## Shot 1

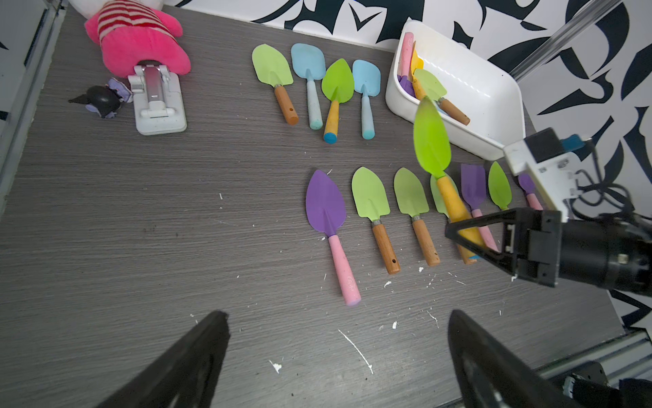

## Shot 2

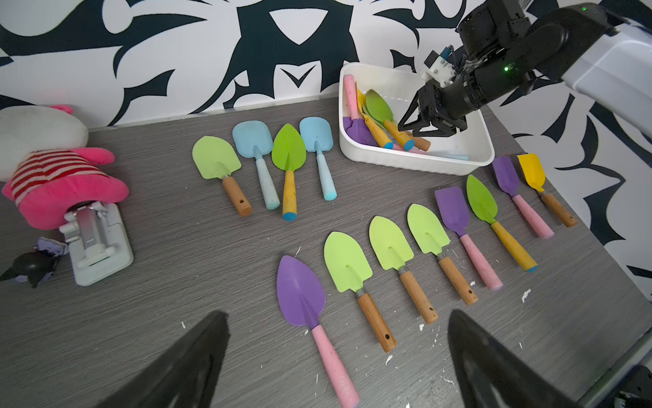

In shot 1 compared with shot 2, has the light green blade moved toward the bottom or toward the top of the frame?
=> Toward the top.
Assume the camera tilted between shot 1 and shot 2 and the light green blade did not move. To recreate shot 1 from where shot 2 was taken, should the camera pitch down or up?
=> Down.
